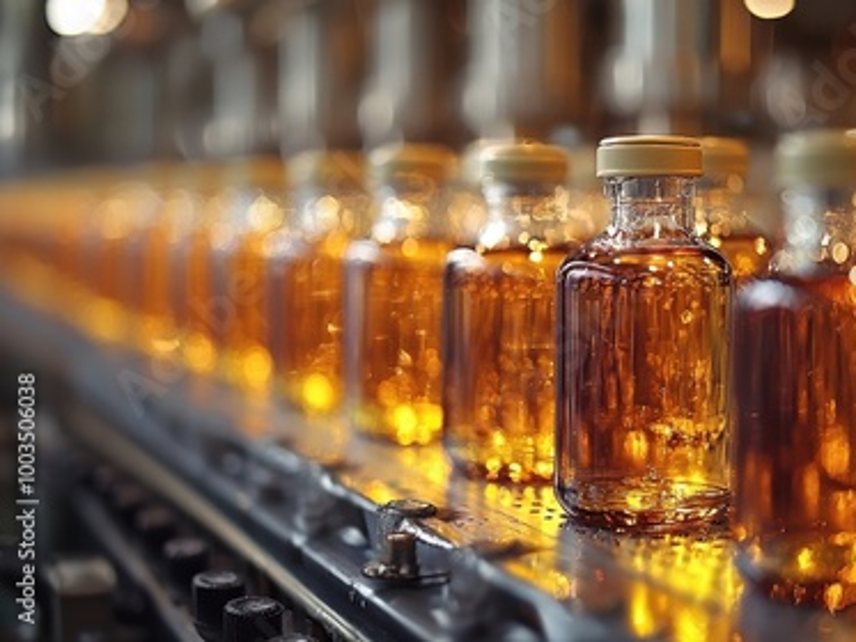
Distance of the point at [636, 191] from the lens (centimetres)?
approx. 65 centimetres

From the camera, how far is the bottle base near [834, 572] (centimetres)?
approx. 58 centimetres

Depth estimate for the white bottle cap near [831, 161], please. (in centimetres)
approx. 58 centimetres

How much distance separates the camera from the bottle shoulder near [648, 253] (centimetres)?
approx. 66 centimetres

what depth is the glass bottle near [834, 388] at
(in centimetres)
approx. 59 centimetres

Please tell me the depth of the point at [519, 457] as seen from the camera. (in centimetres)
approx. 74 centimetres

